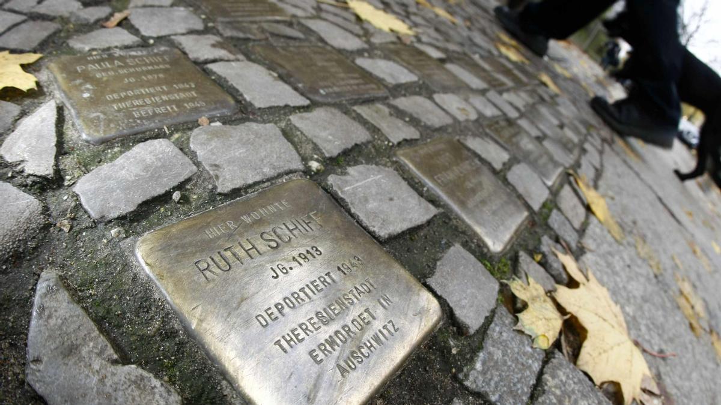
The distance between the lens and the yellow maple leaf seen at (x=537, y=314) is 24.8 cm.
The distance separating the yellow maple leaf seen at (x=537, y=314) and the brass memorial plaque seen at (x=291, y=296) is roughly 14.4 cm.
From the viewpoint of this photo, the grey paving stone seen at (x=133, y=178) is 21.3 cm away.
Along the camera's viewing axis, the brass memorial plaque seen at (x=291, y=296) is 18.9 cm out.
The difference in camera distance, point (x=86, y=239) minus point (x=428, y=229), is -6.8 cm.
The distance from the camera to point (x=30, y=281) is 17.5 cm.
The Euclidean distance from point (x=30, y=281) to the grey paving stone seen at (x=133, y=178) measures 6.2 cm.
